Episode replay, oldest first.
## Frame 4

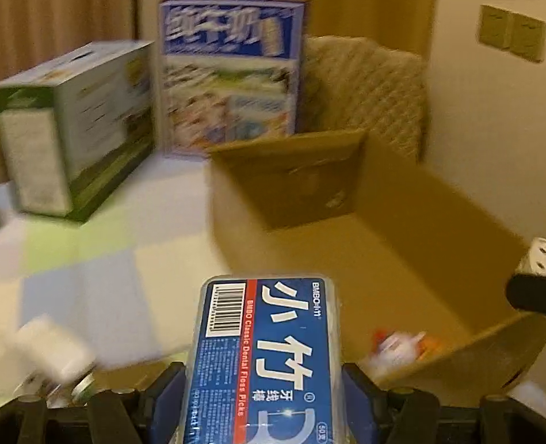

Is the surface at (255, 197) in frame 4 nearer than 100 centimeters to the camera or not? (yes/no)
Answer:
Yes.
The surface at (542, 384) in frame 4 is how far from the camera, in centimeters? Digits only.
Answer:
81
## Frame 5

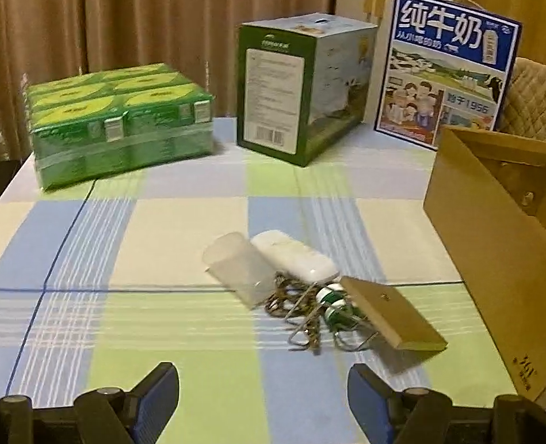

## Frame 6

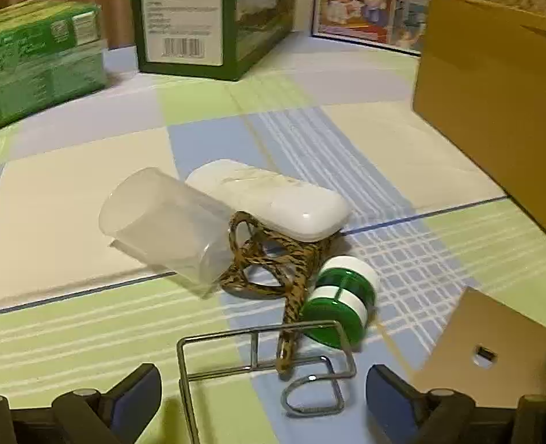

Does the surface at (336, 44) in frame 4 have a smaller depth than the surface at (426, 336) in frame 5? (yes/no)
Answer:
No.
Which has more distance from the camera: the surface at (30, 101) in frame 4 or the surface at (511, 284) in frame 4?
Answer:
surface at (30, 101) in frame 4
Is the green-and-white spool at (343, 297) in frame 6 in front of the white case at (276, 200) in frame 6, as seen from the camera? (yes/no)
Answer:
Yes.
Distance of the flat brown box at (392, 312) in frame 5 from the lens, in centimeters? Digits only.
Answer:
36
